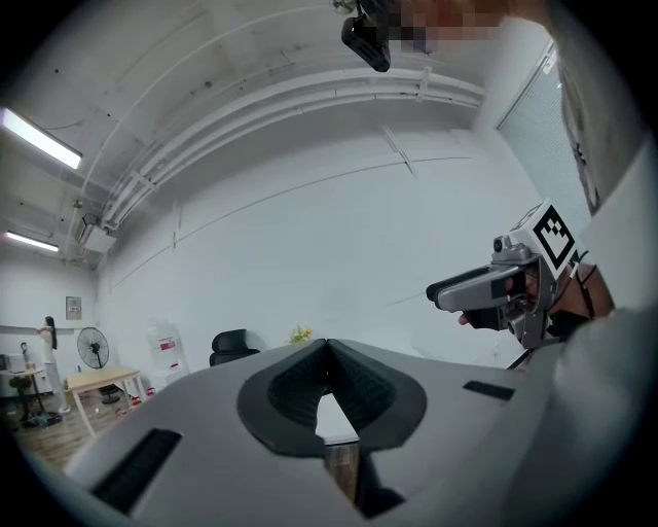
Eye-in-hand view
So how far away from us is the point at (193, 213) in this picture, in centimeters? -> 132.4 centimeters.
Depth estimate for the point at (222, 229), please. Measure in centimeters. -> 123.0 centimeters.
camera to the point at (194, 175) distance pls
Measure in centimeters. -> 144.3 centimeters.
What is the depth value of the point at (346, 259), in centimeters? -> 105.8 centimeters.
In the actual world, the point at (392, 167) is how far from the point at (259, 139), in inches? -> 56.9 inches.
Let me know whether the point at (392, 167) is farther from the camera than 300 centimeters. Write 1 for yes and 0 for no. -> 0
